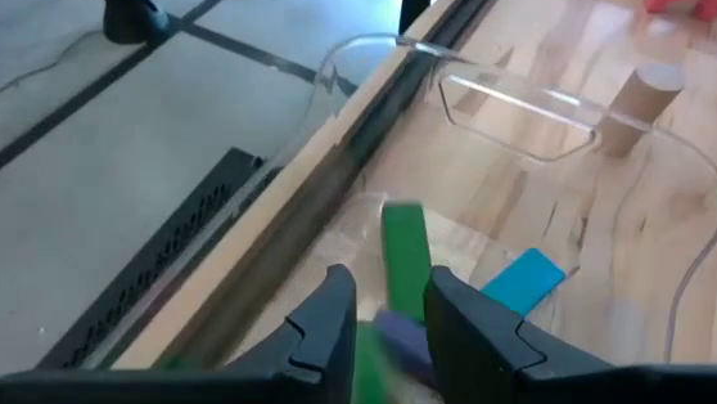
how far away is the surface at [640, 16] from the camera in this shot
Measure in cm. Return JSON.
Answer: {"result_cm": 42.0}
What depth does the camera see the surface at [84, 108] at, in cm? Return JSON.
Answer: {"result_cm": 148.5}
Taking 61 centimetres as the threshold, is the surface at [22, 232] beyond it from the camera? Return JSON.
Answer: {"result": true}
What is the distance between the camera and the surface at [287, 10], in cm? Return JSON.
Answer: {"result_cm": 188.3}
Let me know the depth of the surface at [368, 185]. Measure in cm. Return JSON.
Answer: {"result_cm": 28.5}
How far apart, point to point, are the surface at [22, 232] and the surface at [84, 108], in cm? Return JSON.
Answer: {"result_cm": 52.7}
